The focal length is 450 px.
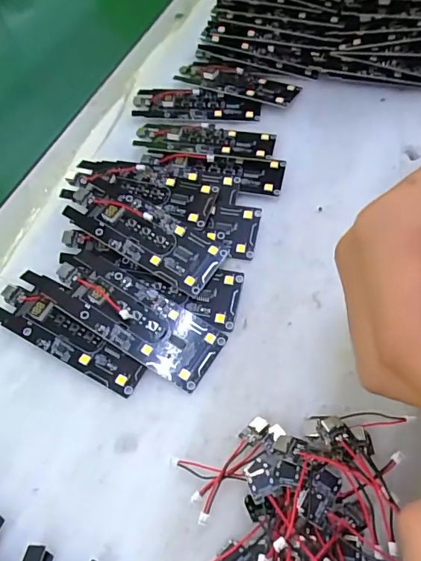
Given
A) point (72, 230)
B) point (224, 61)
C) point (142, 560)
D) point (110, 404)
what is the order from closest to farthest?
point (142, 560), point (110, 404), point (72, 230), point (224, 61)

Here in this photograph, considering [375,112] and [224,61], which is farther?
[224,61]

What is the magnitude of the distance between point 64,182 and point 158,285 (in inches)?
4.09

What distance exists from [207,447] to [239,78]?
29.5 cm

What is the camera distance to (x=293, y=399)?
22.1cm

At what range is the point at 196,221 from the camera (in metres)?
0.28

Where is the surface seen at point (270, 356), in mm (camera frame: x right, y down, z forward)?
(32, 40, 236)

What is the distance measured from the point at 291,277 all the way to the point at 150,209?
0.10m

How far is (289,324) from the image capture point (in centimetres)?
24.6

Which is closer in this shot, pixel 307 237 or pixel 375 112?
pixel 307 237

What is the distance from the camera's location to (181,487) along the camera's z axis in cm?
20.2

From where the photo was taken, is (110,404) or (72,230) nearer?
(110,404)

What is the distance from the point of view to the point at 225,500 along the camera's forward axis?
0.20 meters

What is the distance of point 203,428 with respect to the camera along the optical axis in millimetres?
217

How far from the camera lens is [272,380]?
228 mm

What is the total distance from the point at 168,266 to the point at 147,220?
0.106ft

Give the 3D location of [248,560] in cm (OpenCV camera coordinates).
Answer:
(1.6, 11.5, 17.9)

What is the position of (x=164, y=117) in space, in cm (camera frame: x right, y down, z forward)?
(-3.6, -12.7, 35.3)

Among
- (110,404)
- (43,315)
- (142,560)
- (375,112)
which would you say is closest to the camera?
(142,560)

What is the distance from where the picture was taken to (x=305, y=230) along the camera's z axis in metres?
0.28

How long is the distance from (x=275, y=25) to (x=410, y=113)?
0.407 feet

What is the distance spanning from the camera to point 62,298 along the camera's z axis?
0.25m

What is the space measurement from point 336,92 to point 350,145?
0.215ft
